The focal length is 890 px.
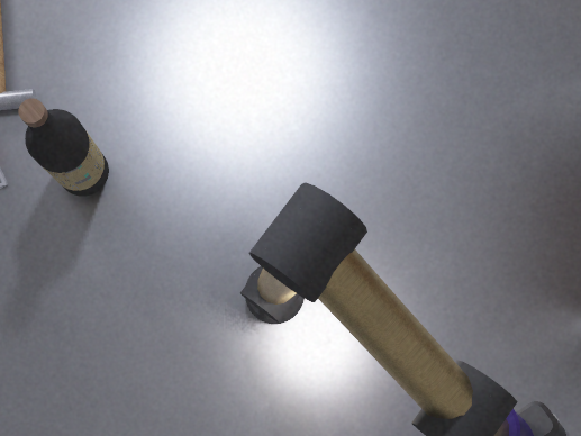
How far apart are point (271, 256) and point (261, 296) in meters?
0.472

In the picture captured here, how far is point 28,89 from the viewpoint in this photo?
1320mm

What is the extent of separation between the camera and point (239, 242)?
1307 mm

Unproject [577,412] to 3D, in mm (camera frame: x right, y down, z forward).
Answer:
(404, 275, 1277)

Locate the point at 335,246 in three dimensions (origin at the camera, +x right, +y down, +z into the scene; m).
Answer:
(0.034, 0.022, 0.687)

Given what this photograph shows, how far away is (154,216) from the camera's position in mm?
1310

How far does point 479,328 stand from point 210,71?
54.9cm

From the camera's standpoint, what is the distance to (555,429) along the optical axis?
3.013ft

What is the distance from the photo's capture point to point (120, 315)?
1.283 metres

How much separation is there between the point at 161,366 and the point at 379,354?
23.35 inches

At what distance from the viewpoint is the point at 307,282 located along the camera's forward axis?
68.1 cm

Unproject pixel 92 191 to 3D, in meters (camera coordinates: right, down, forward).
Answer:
(-0.290, -0.039, 1.302)

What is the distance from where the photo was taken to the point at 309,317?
1.290 metres

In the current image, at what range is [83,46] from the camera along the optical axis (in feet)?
4.445

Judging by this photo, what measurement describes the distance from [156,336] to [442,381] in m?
0.608

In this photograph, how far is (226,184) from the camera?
4.337 feet
